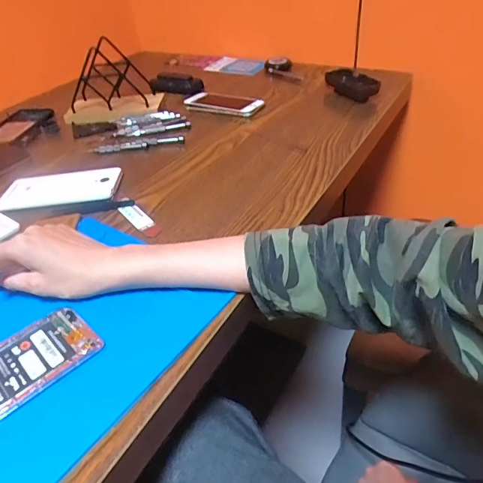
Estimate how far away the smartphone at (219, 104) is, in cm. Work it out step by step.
Opposite edges: (185, 98), (261, 109)
Real size across the view ≈ 13.6 cm
Size in the image = √((261 − 185)² + (109 − 98)²) = 77 px
Focal length ≈ 420 px
Distance = focal length × real size ÷ size in the image = 420 × 13.6 ÷ 77 = 74.2 cm
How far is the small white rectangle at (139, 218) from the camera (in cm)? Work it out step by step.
Opposite edges: (124, 207), (155, 236)
Real size across the view ≈ 5.1 cm
Size in the image = √((155 − 124)² + (236 − 207)²) = 42 px
Distance = focal length × real size ÷ size in the image = 420 × 5.1 ÷ 42 = 51.0 cm
